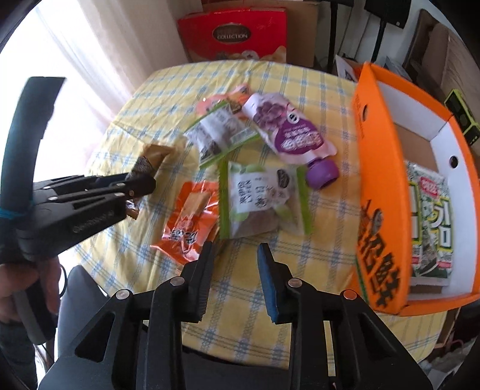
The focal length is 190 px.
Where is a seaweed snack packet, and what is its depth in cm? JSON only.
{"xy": [260, 199], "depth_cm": 13.5}
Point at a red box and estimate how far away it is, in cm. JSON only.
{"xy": [237, 40], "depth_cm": 39.6}
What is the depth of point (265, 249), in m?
0.109
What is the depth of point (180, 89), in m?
0.252
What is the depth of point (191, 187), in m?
0.179
